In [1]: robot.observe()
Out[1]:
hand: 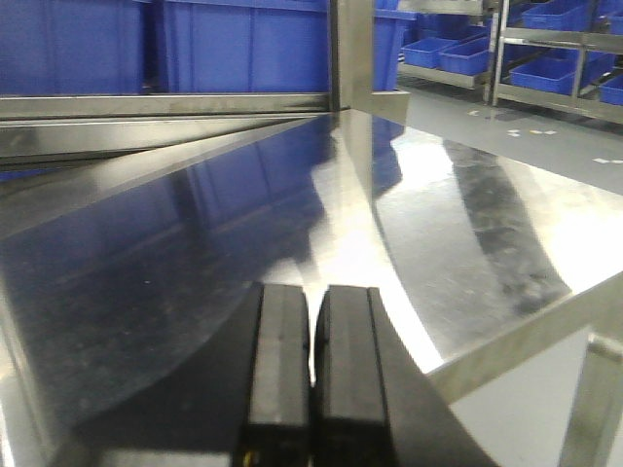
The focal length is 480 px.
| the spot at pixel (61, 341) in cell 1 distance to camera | 29 centimetres |
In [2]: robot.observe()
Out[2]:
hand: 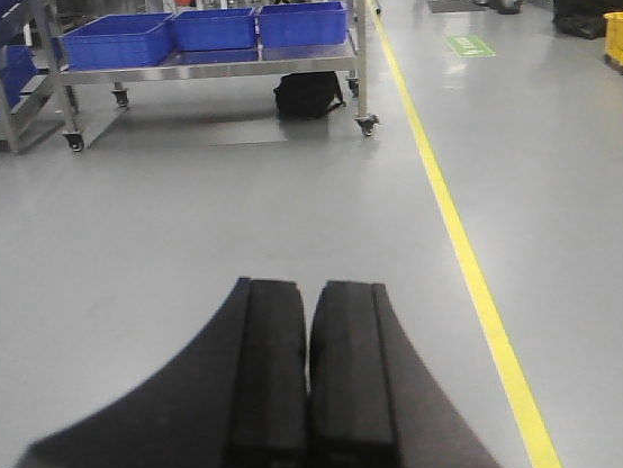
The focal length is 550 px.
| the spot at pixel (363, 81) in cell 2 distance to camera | 252 centimetres |
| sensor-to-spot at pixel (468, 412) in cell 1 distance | 31 centimetres |
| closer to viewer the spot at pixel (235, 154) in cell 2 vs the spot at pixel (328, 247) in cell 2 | the spot at pixel (328, 247) in cell 2 |
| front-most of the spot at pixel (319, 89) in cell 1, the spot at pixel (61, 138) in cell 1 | the spot at pixel (61, 138) in cell 1 |
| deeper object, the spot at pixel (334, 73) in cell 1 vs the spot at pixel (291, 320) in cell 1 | the spot at pixel (334, 73) in cell 1 |
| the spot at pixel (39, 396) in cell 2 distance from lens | 132 centimetres |
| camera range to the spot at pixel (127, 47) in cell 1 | 70 centimetres |
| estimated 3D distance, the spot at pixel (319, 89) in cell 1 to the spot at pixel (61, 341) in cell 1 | 63 centimetres |
